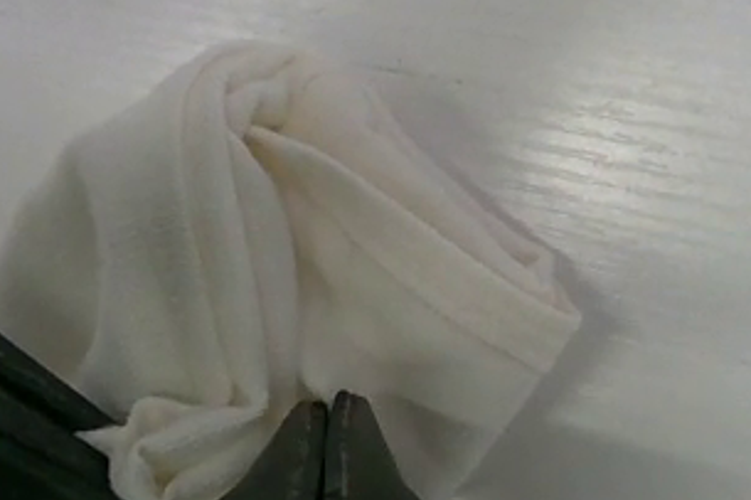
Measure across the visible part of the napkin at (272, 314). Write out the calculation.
Real span ≈ 8.4 cm
Endpoints: (78, 138), (460, 486)
Apparent span = √((460 − 78)² + (486 − 138)²) = 517 px
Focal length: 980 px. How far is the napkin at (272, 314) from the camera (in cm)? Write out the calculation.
Depth = focal length × real span ÷ apparent span = 980 × 8.4 ÷ 517 = 15.9 cm
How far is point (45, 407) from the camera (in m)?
0.137
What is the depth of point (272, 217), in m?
0.151
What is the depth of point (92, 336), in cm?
16.5
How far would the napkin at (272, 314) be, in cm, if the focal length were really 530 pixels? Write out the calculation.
Depth = focal length × real span ÷ apparent span = 530 × 8.4 ÷ 517 = 8.6 cm
